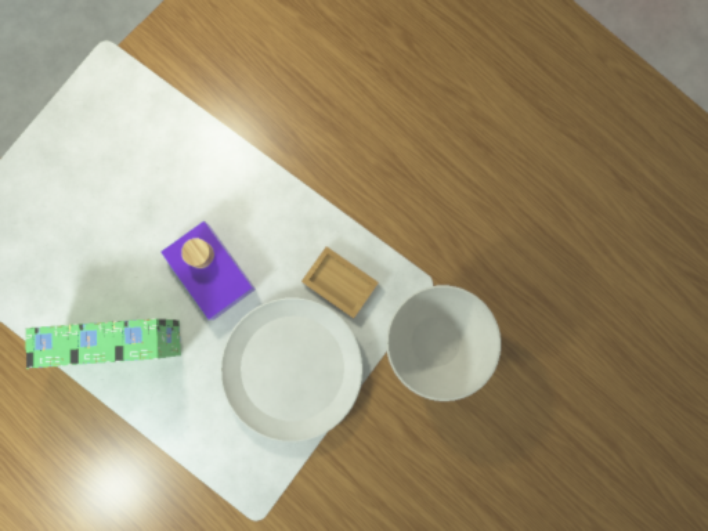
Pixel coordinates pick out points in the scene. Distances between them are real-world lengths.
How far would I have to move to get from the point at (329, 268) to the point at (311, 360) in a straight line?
135 mm
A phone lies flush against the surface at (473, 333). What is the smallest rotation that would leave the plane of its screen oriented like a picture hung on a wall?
34°
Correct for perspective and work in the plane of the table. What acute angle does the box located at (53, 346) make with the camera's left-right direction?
4°
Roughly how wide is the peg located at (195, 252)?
38 mm
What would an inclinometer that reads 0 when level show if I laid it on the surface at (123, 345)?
0°
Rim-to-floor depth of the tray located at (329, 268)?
8 mm
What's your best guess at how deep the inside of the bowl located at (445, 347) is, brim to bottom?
70 mm
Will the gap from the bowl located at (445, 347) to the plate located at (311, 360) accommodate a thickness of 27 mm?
yes
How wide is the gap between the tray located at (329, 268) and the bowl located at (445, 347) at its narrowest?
59 mm
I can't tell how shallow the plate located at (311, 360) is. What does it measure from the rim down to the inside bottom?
18 mm
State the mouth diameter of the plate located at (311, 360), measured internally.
197 mm
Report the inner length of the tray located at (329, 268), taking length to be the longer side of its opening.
77 mm
